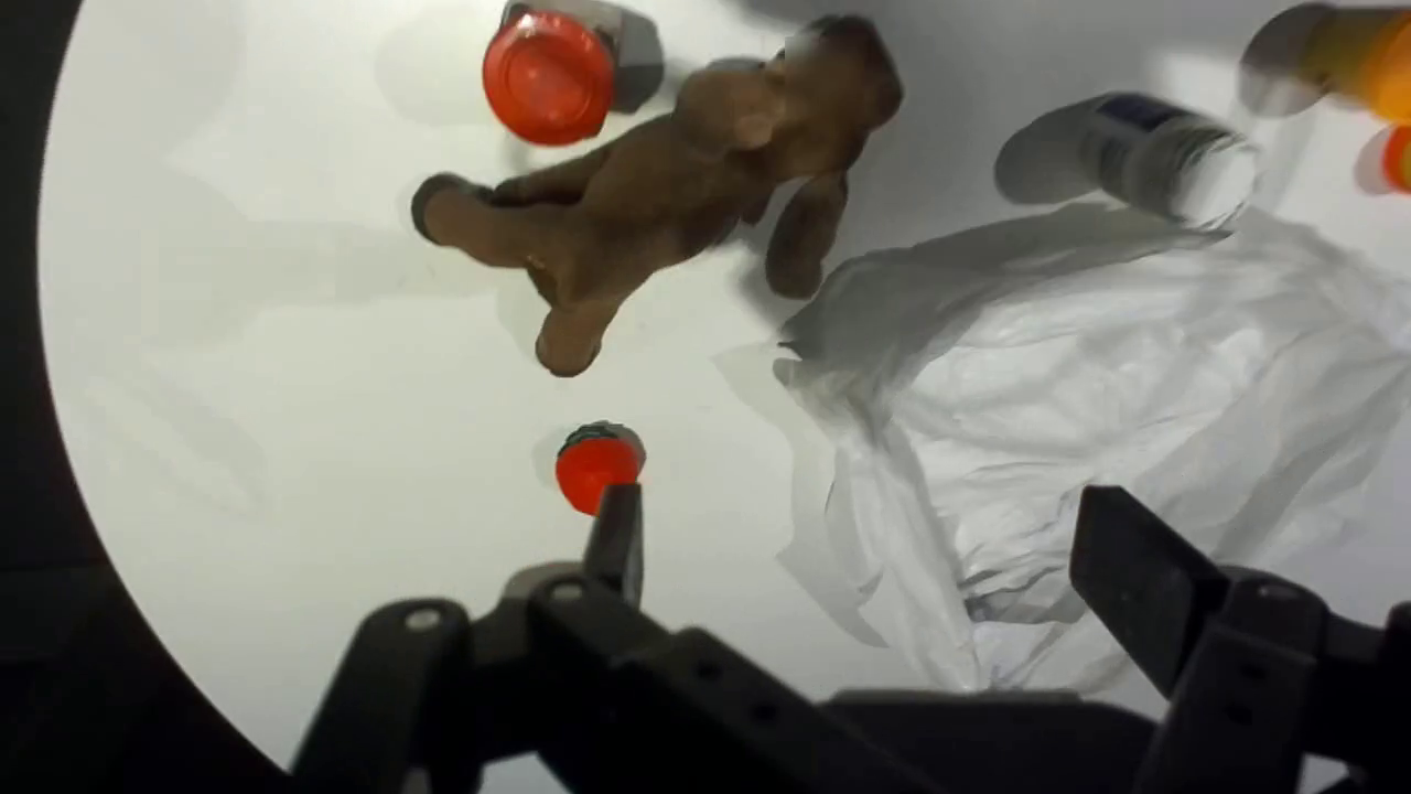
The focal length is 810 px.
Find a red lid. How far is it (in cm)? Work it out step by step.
Pixel: (546, 58)
Endpoints: (483, 78), (612, 78)
Apparent span = 612 - 483 = 129 px
Actual span ~ 4.4 cm
Distance = focal length * actual span / apparent span = 810 * 4.4 / 129 = 27.6 cm
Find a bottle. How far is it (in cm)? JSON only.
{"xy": [1163, 156], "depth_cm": 33.6}
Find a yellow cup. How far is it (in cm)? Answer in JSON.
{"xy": [1359, 42], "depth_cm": 35.5}
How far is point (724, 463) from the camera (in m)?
0.486
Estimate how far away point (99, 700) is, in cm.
133.0
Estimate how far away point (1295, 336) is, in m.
0.443
